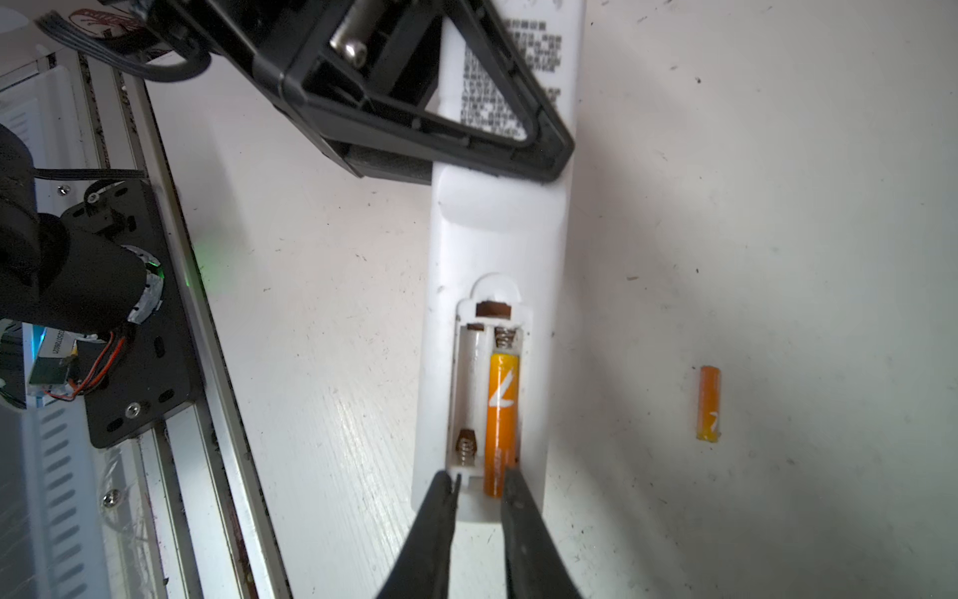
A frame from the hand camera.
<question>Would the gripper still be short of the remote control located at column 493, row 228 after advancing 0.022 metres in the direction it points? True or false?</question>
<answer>True.</answer>
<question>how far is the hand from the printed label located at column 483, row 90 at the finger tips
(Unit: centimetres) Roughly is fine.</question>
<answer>11 centimetres.</answer>
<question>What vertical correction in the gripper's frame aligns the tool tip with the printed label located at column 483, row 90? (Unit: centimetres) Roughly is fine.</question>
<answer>9 centimetres up.</answer>
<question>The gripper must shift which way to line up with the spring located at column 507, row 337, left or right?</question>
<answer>Right.</answer>
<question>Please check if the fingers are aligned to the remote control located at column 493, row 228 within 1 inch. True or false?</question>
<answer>False.</answer>
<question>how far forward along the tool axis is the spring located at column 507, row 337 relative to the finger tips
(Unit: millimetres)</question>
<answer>35 millimetres.</answer>
